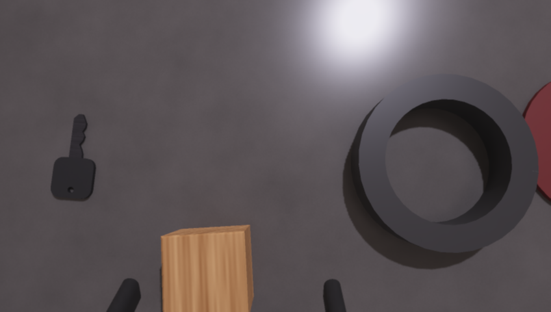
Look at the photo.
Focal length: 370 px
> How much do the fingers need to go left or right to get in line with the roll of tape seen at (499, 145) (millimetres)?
Approximately 153 millimetres right.
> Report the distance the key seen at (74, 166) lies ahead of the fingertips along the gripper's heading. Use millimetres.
128 millimetres more.
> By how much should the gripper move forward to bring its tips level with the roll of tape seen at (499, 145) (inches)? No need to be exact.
5 inches or so.
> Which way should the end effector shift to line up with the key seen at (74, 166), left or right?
That's left.
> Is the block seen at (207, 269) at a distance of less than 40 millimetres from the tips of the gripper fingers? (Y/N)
N
